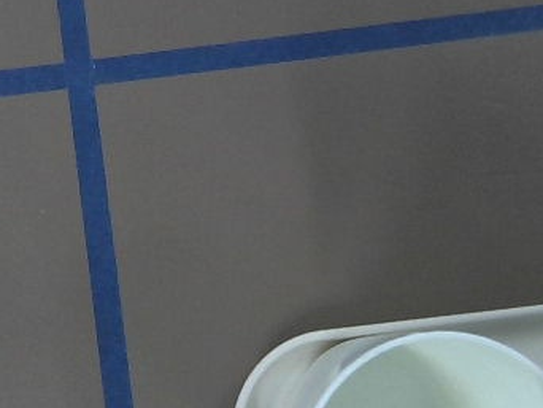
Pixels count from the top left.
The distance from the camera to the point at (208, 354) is 10.6 inches.
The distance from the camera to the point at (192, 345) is 10.6 inches.
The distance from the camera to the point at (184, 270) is 10.6 inches.
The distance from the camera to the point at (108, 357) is 10.4 inches.
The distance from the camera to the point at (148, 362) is 10.5 inches.
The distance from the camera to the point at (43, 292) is 10.4 inches.
